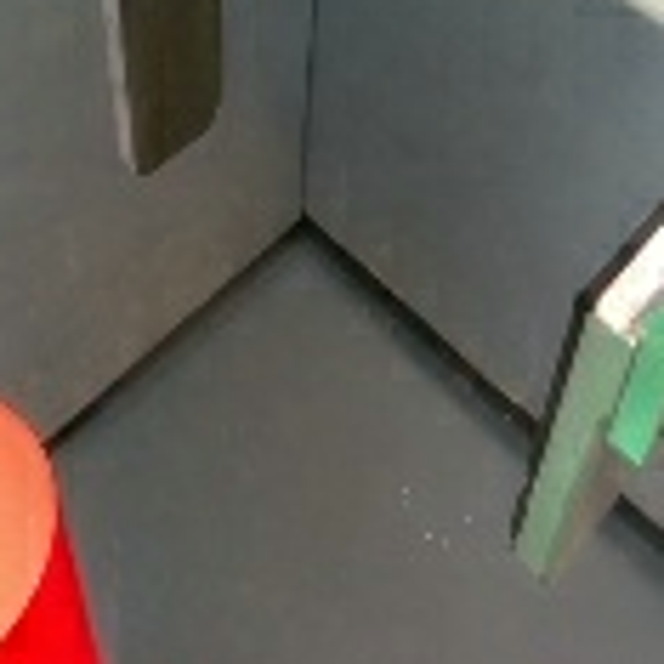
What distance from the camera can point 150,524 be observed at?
33.2 cm

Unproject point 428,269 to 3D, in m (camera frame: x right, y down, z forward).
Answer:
(0.040, -0.019, 0.385)

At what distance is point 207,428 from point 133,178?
0.272ft

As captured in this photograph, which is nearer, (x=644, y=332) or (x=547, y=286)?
(x=644, y=332)

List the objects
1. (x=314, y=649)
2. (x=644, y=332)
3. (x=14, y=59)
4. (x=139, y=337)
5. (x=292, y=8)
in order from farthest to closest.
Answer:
(x=292, y=8) > (x=139, y=337) > (x=14, y=59) > (x=314, y=649) > (x=644, y=332)

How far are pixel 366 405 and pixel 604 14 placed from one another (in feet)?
0.462

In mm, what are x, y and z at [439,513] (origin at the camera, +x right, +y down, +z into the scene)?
(41, 53, 341)

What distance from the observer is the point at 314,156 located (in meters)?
0.419

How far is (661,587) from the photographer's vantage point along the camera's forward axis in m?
0.328

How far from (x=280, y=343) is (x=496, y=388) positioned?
0.302 feet

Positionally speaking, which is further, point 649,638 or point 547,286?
point 547,286

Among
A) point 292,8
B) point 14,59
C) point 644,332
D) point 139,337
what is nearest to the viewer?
point 644,332

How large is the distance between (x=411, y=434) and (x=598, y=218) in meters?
0.094

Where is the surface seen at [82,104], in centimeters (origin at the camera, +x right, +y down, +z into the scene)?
(-9.9, -6.7, 35.7)

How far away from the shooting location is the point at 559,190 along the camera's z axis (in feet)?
1.169

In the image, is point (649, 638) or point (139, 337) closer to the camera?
point (649, 638)

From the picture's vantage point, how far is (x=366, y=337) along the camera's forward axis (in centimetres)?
39.0

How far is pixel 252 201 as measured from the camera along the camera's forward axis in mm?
406

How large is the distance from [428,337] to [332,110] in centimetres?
8.9

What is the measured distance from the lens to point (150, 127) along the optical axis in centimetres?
14.9

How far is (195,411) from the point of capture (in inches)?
14.31

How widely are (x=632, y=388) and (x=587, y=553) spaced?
23.9 cm

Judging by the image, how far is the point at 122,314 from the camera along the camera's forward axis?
366mm
